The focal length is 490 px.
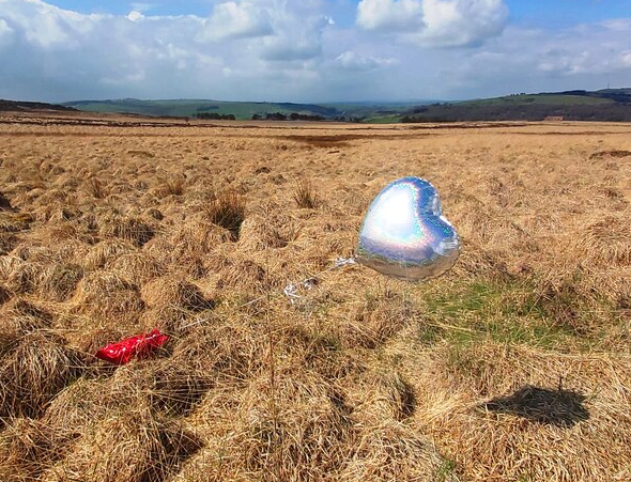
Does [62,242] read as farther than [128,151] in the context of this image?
No

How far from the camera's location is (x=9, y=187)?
12.3 metres

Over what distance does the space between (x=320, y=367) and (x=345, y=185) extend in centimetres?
1023

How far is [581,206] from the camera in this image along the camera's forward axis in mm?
10161

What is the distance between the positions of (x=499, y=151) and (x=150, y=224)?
2046 cm

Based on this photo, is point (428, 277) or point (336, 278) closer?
point (428, 277)

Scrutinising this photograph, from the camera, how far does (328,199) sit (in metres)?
11.6

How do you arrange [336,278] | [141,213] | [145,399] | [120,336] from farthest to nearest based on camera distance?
[141,213]
[336,278]
[120,336]
[145,399]

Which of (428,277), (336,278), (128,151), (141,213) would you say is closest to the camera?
(428,277)

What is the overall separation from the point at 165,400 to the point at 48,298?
9.28ft

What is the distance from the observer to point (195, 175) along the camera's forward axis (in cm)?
1526

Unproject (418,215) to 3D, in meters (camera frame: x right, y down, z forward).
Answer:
(0.62, -0.15, 2.96)

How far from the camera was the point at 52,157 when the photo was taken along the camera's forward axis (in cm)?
2042

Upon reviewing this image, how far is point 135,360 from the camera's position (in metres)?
4.11

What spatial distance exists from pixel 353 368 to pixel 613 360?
7.03ft

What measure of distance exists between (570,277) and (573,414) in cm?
277

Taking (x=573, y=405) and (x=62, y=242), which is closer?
(x=573, y=405)

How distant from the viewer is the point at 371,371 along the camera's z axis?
4.28 m

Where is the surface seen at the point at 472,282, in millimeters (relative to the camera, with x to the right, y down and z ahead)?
(1919, 512, 6061)

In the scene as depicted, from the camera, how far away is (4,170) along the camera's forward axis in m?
15.1

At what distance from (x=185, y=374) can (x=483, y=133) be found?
45.6 metres

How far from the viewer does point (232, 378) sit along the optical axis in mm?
4151

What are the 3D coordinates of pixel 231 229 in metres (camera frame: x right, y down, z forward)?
(-1.53, -0.21, 8.90)
